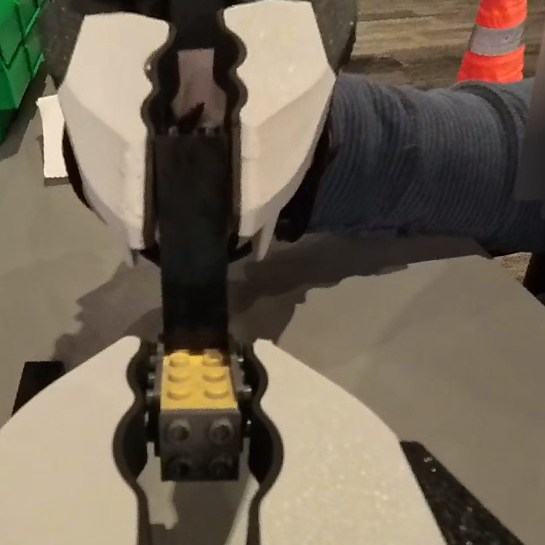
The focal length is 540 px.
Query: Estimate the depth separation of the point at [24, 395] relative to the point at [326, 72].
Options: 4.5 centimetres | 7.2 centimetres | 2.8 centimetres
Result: 4.5 centimetres
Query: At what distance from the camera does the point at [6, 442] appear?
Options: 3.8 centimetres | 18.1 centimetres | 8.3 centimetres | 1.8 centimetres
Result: 8.3 centimetres
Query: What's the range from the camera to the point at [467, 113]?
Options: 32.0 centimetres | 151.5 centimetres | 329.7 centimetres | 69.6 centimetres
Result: 32.0 centimetres
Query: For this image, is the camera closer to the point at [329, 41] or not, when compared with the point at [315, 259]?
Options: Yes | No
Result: Yes
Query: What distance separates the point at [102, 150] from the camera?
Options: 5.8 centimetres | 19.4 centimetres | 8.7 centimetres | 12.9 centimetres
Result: 12.9 centimetres
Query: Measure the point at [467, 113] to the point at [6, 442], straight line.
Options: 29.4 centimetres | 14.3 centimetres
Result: 29.4 centimetres
